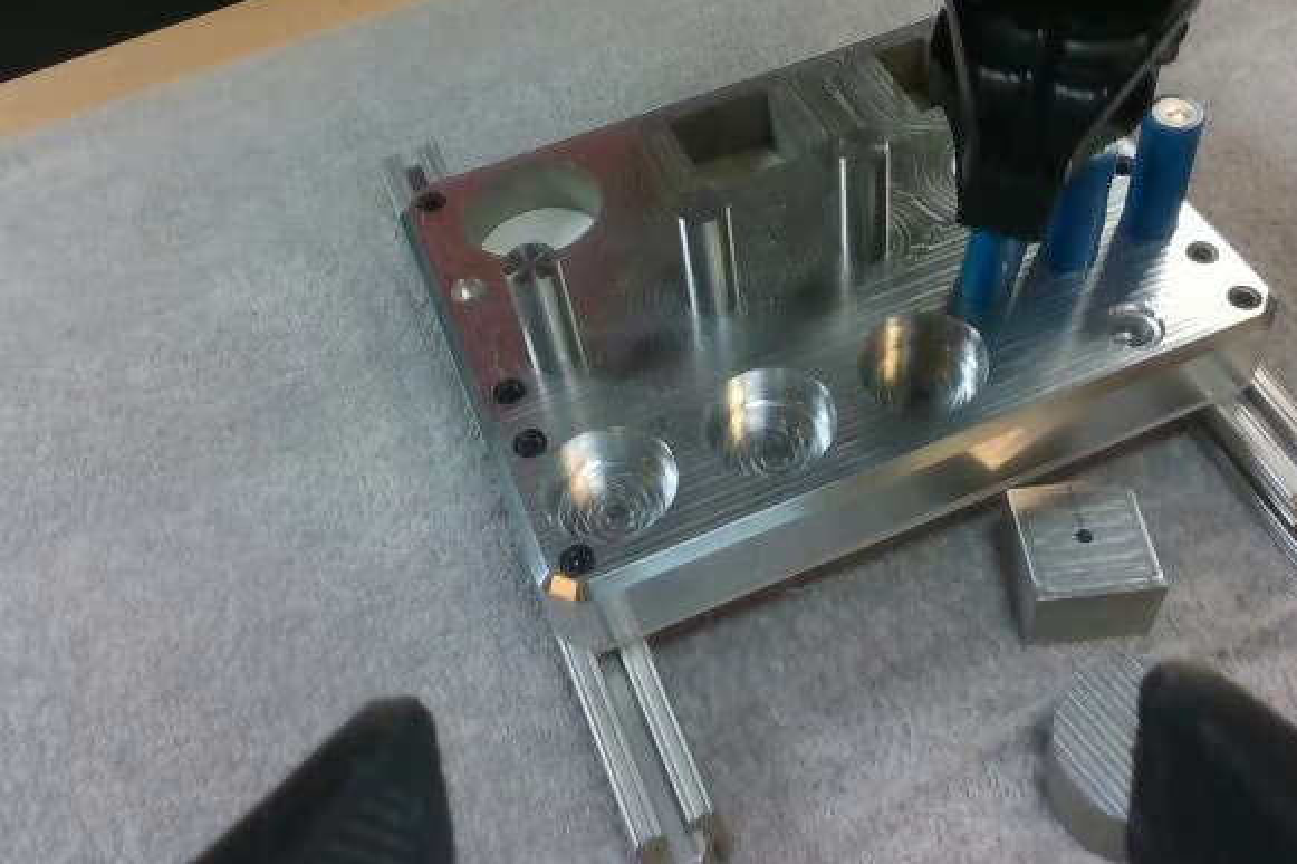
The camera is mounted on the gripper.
What is the longest dimension of the blue cylinder at <1173, 121>? I need it in m. Just the number.
0.048

What does the blue cylinder at <1173, 121> measure across? I need it in m. Just the number.
0.018

Estimate the real-world distance between the blue cylinder at <1173, 121> and the small metal block at <1079, 554>. I need it in m. Just the number.
0.134

